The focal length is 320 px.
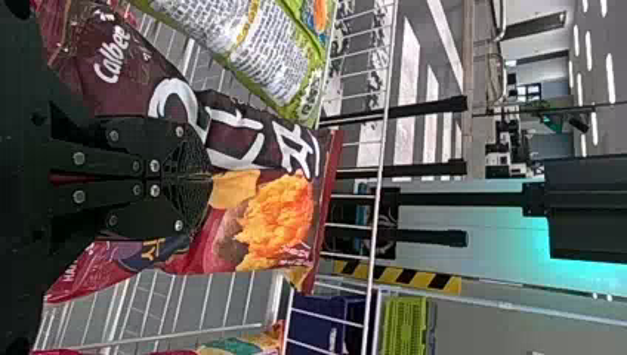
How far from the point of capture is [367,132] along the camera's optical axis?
2599 mm

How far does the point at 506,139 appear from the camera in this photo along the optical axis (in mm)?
8267

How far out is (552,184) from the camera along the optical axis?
1.009 meters

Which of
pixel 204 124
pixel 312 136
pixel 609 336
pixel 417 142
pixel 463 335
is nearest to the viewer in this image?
pixel 204 124

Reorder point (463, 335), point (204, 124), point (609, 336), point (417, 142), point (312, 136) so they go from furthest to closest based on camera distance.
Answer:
point (417, 142) → point (463, 335) → point (609, 336) → point (312, 136) → point (204, 124)

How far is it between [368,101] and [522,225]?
1.466 m

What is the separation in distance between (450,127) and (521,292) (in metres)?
4.091

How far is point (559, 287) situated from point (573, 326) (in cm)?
16.9

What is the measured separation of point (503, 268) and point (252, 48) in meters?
1.855

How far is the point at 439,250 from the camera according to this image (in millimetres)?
1875

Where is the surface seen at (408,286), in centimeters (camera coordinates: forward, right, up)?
(183.8, 52.0, -63.2)

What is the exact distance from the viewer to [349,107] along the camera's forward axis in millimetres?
2354

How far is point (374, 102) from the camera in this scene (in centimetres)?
274.4

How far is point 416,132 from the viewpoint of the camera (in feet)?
12.214

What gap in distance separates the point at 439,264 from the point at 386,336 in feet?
1.828

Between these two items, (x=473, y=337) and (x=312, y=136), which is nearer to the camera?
(x=312, y=136)

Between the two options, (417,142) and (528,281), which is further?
(417,142)

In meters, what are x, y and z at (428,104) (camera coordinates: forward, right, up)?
(1.556, 0.533, 0.349)

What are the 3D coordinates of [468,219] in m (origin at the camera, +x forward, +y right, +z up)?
(1.840, 0.861, -0.251)

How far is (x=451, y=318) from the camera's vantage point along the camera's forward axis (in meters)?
1.718

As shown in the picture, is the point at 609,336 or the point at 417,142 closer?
the point at 609,336

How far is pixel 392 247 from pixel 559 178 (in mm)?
1145

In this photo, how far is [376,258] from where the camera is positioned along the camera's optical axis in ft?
6.787
